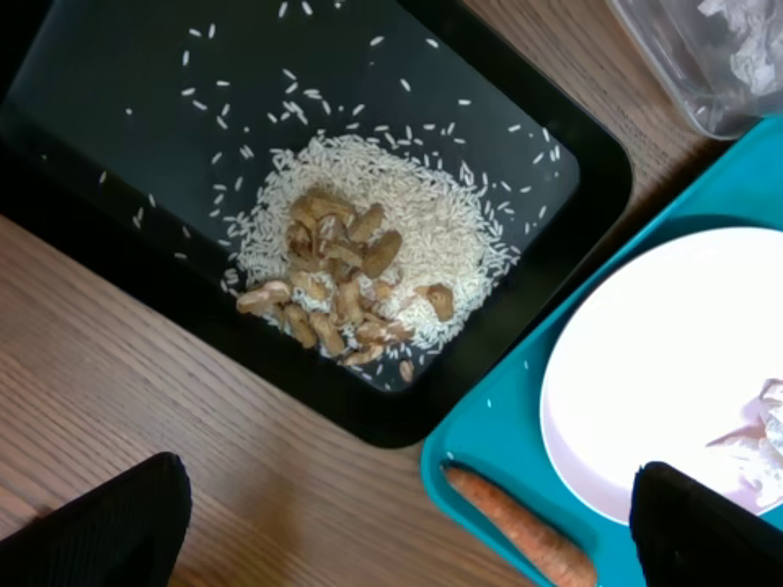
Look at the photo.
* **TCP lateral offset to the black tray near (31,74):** Left 18 centimetres
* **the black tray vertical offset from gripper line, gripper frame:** Up 6 centimetres
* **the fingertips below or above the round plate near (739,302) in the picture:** Below
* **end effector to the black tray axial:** 20 centimetres
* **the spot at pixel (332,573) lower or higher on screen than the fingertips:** Lower
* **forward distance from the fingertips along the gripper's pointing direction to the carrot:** 15 centimetres
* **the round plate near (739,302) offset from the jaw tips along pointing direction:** 19 centimetres
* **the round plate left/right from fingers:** Right 18 centimetres
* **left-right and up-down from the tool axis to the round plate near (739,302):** Right 18 centimetres / down 6 centimetres
